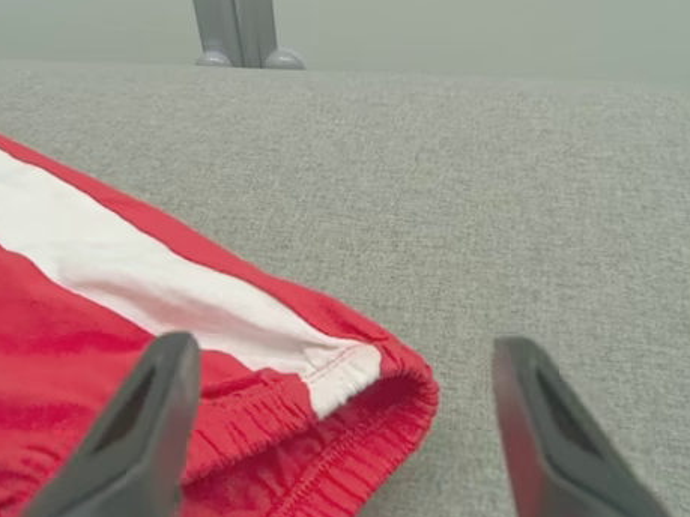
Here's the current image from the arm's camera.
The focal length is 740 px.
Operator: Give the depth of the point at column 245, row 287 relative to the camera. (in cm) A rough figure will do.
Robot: 22
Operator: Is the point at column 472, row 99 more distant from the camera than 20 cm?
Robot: yes
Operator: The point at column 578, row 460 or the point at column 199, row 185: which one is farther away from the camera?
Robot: point at column 199, row 185
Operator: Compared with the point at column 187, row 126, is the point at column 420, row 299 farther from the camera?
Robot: no
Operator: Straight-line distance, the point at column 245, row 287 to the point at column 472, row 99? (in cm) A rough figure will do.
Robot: 21
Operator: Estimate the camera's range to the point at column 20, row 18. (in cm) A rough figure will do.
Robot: 74
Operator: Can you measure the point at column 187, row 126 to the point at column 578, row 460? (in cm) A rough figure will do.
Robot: 31
